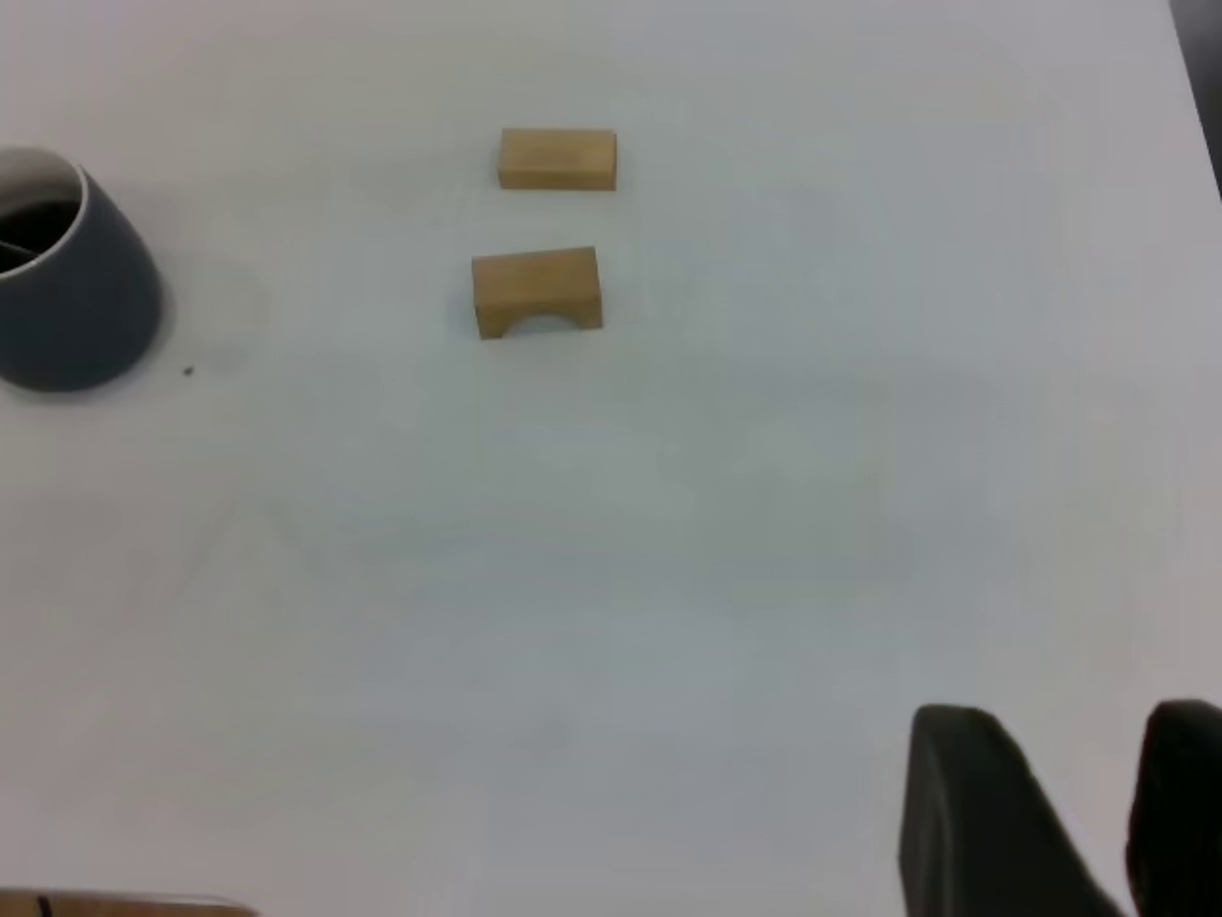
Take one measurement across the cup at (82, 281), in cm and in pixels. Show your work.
Physical size ≈ 10.8 cm
Edge pixels: (82, 167), (82, 390)
Apparent size = 390 − 167 = 223 px
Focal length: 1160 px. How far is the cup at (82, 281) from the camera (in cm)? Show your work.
Depth = focal length × physical size / apparent size = 1160 × 10.8 / 223 = 56.2 cm
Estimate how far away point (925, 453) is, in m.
0.545
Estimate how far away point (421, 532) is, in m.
0.526
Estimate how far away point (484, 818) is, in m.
0.467
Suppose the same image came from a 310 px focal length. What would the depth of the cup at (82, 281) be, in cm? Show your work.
Depth = focal length × physical size / apparent size = 310 × 10.8 / 223 = 15.0 cm
